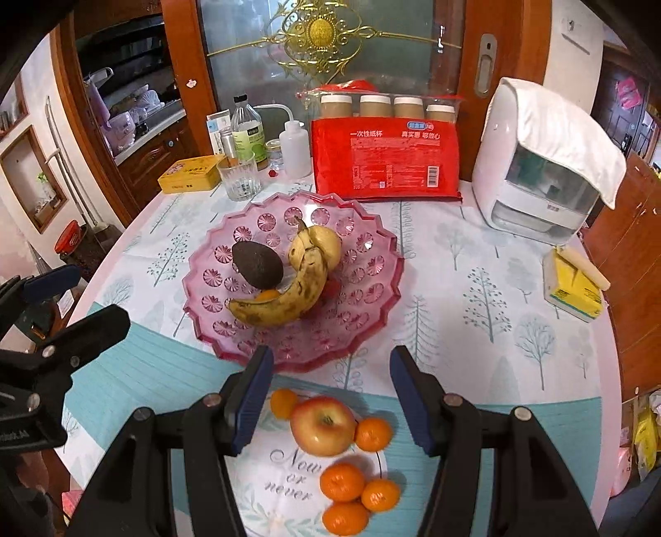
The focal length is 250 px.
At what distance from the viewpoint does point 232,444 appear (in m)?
0.062

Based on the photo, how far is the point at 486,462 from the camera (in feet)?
0.664

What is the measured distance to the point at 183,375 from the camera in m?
0.282

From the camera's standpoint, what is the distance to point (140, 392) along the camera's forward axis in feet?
0.861

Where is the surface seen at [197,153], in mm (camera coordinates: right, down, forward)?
(-946, -923, 1429)

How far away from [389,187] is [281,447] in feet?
1.420

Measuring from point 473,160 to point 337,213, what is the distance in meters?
0.386

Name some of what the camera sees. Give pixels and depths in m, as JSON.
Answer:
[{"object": "pear", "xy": [322, 244], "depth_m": 0.318}, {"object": "round mat", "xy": [264, 496], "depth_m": 0.199}, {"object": "apple", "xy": [322, 425], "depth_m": 0.203}, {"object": "pink dish", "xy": [372, 305], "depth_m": 0.279}, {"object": "avocado", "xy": [256, 264], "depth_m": 0.317}, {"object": "banana", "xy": [304, 295], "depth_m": 0.276}]

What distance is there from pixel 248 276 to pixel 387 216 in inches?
10.47

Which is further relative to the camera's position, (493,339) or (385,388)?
(493,339)

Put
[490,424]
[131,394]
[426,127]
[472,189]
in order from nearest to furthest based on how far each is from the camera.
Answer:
[490,424]
[131,394]
[426,127]
[472,189]

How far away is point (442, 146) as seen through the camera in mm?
376

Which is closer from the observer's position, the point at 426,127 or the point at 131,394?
the point at 131,394

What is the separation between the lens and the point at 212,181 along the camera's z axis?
51.6cm

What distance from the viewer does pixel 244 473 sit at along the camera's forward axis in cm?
21.5

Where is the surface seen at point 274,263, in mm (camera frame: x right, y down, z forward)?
(-74, -28, 326)

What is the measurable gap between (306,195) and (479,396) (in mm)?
376

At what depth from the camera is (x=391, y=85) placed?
422 millimetres
